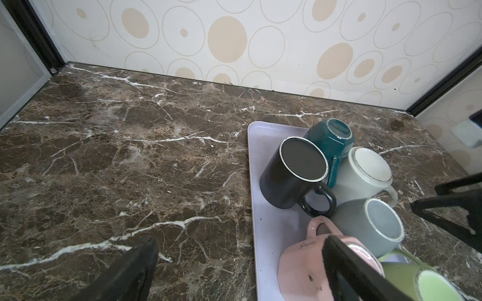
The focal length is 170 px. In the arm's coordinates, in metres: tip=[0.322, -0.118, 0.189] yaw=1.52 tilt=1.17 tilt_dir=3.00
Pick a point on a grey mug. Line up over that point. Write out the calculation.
Grey mug: at (365, 218)
Where the gripper would land: (208, 279)
Gap right in the picture: about 0.183 m
Gap up in the picture: about 0.051 m
Picture right, in the arm's axes = (cos(yaw), sin(yaw)) = (cos(1.52), sin(1.52)) = (0.051, 0.999)
Picture up, in the arm's axes = (-sin(yaw), cos(yaw)) = (-0.999, 0.051)
Move = gap right * picture right + gap up * picture up = 0.183 * (0.051, 0.999) + 0.051 * (-0.999, 0.051) = (-0.042, 0.185) m
Goal = tip + move = (0.322, -0.118) + (-0.042, 0.185) = (0.280, 0.067) m
Distance to move = sqrt((-0.042)^2 + 0.185^2) = 0.190 m
Lined up before moving (within 0.02 m)? 0.190 >= 0.02, so no
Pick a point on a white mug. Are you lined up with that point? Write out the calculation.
White mug: at (364, 178)
Where the gripper would land: (208, 279)
Gap right in the picture: about 0.243 m
Gap up in the picture: about 0.127 m
Picture right, in the arm's axes = (cos(yaw), sin(yaw)) = (cos(1.52), sin(1.52)) = (0.051, 0.999)
Picture up, in the arm's axes = (-sin(yaw), cos(yaw)) = (-0.999, 0.051)
Move = gap right * picture right + gap up * picture up = 0.243 * (0.051, 0.999) + 0.127 * (-0.999, 0.051) = (-0.114, 0.249) m
Goal = tip + move = (0.322, -0.118) + (-0.114, 0.249) = (0.208, 0.131) m
Distance to move = sqrt((-0.114)^2 + 0.249^2) = 0.274 m
Lined up (within 0.02 m)? 0.274 >= 0.02, so no
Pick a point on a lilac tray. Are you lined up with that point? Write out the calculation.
Lilac tray: at (280, 226)
Where the gripper would land: (208, 279)
Gap right in the picture: about 0.114 m
Gap up in the picture: about 0.070 m
Picture right, in the arm's axes = (cos(yaw), sin(yaw)) = (cos(1.52), sin(1.52)) = (0.051, 0.999)
Picture up, in the arm's axes = (-sin(yaw), cos(yaw)) = (-0.999, 0.051)
Move = gap right * picture right + gap up * picture up = 0.114 * (0.051, 0.999) + 0.070 * (-0.999, 0.051) = (-0.064, 0.117) m
Goal = tip + move = (0.322, -0.118) + (-0.064, 0.117) = (0.258, -0.001) m
Distance to move = sqrt((-0.064)^2 + 0.117^2) = 0.133 m
Lined up (within 0.02 m)? 0.133 >= 0.02, so no
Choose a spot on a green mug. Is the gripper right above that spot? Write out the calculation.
Green mug: at (415, 278)
Where the gripper would land: (208, 279)
Gap right in the picture: about 0.214 m
Gap up in the picture: about -0.006 m
Picture right, in the arm's axes = (cos(yaw), sin(yaw)) = (cos(1.52), sin(1.52)) = (0.051, 0.999)
Picture up, in the arm's axes = (-sin(yaw), cos(yaw)) = (-0.999, 0.051)
Move = gap right * picture right + gap up * picture up = 0.214 * (0.051, 0.999) + (-0.006) * (-0.999, 0.051) = (0.017, 0.213) m
Goal = tip + move = (0.322, -0.118) + (0.017, 0.213) = (0.339, 0.095) m
Distance to move = sqrt(0.017^2 + 0.213^2) = 0.214 m
Lined up (within 0.02 m)? 0.214 >= 0.02, so no
